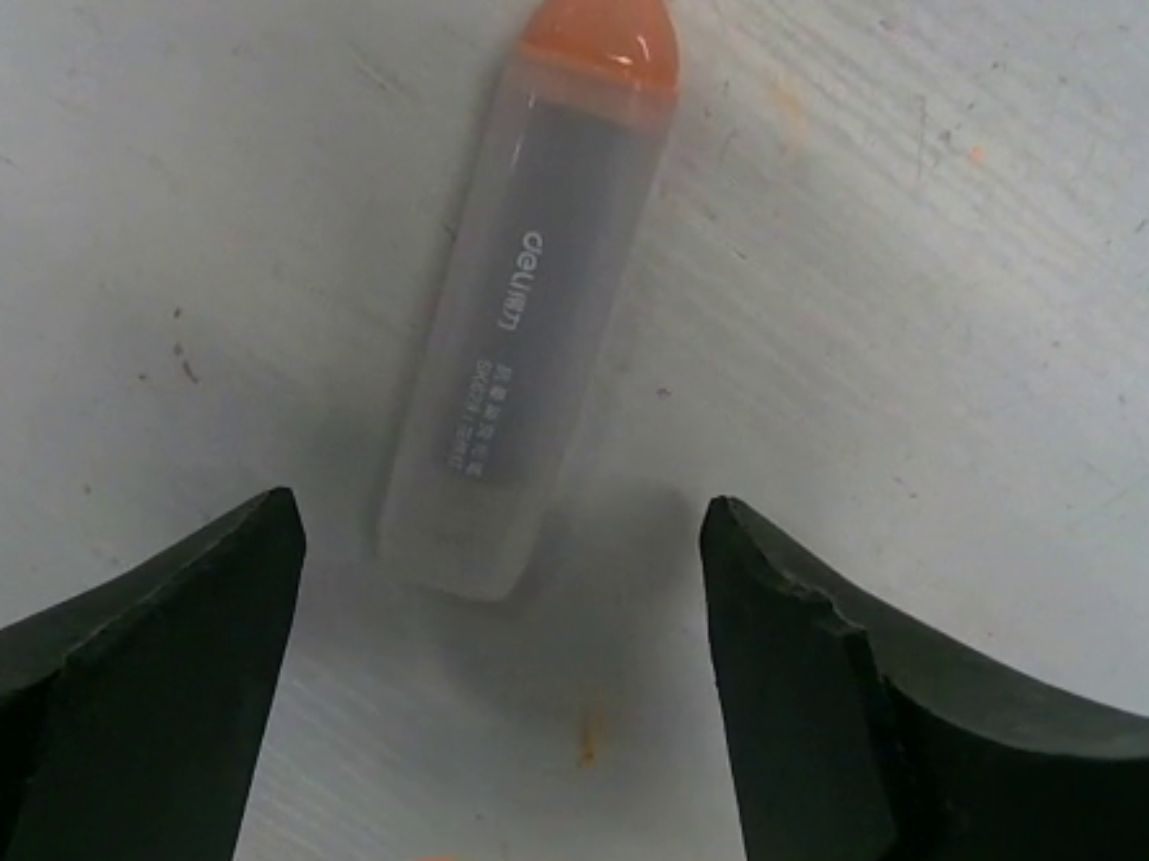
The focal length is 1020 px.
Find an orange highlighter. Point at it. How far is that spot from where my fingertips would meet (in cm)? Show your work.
Where the fingertips would meet: pixel (499, 522), depth: about 14.9 cm
Orange highlighter: pixel (590, 81), depth: about 13.1 cm
Ahead = object depth - fingertip depth = 13.1 - 14.9 = -1.8 cm
Right of the fingertips: about 1.2 cm
Down from the fingertips: about -5.9 cm
Total distance = sqrt(ahead^2 + right^2 + down^2) = sqrt((-1.8)^2 + 1.2^2 + (-5.9)^2) = 6.3 cm
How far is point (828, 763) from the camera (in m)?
0.090
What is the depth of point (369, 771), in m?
0.177
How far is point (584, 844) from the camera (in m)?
0.178
